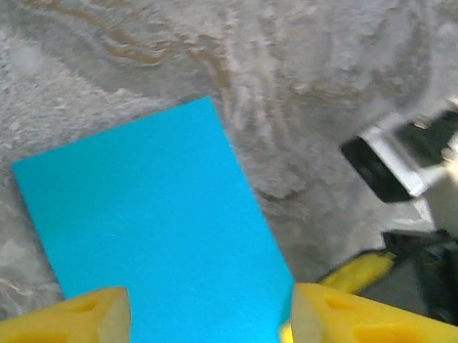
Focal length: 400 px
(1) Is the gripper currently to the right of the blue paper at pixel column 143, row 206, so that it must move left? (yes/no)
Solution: Yes.
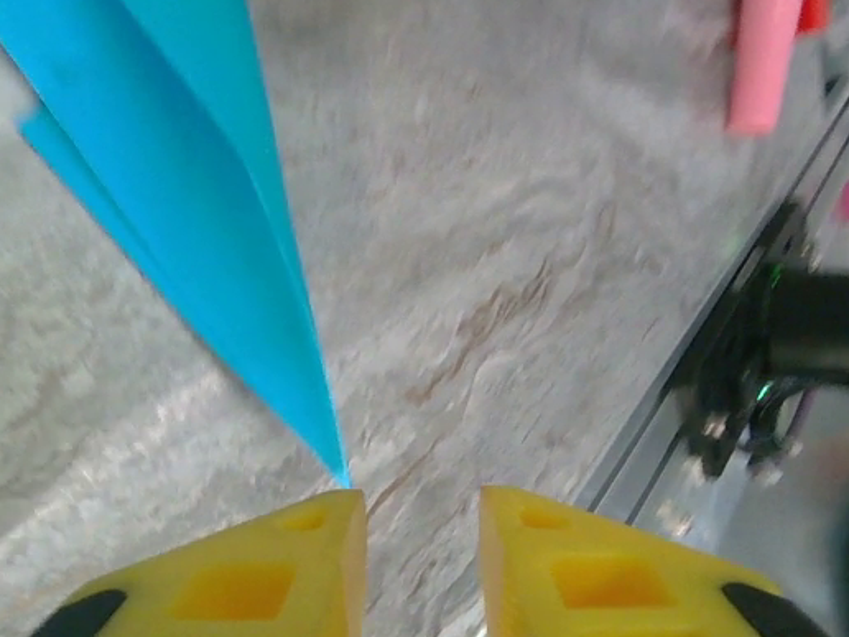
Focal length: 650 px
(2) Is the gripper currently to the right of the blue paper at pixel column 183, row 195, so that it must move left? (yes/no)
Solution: Yes.
